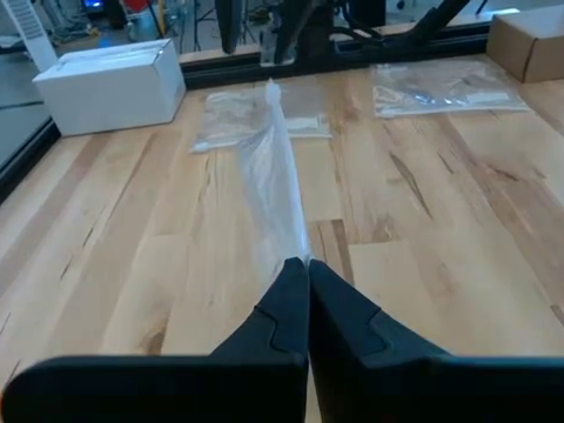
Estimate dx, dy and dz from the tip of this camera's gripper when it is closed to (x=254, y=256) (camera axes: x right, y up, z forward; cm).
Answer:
(-2.9, -1.6, 19.1)

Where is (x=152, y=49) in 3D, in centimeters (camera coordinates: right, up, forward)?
(-16.7, 20.8, 48.6)

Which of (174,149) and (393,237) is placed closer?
(393,237)

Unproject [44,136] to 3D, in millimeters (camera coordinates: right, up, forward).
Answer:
(-310, 97, 485)

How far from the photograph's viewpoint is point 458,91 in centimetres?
46.6

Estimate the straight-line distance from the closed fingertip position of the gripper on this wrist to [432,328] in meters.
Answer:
0.162

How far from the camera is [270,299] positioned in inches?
3.11

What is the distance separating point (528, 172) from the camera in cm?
33.9

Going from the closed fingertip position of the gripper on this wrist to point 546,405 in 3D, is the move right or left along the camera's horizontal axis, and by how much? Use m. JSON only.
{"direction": "right", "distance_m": 0.018}

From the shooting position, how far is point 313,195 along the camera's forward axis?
35.1cm

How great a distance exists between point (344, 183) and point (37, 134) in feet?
1.335

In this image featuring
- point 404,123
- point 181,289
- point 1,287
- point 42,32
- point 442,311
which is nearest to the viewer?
point 442,311

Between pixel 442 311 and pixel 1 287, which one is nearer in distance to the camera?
pixel 442 311

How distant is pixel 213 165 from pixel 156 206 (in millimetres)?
78

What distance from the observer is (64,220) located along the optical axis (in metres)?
0.369

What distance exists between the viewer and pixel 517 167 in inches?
13.62

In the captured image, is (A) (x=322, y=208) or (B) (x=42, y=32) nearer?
(A) (x=322, y=208)

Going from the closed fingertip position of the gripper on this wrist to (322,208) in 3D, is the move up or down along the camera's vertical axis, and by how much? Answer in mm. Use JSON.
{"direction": "up", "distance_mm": 23}

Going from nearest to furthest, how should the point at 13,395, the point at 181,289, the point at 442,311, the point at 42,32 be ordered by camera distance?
the point at 13,395
the point at 442,311
the point at 181,289
the point at 42,32

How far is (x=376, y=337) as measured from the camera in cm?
6.4

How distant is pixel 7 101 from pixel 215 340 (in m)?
3.257

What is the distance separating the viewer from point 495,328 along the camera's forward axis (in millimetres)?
231

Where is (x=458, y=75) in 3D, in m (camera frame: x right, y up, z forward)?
(0.228, 0.175, 0.495)

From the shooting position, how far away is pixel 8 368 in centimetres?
24.8

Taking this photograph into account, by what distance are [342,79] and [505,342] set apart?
408mm

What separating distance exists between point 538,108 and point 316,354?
17.63 inches

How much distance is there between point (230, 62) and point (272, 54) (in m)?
0.066
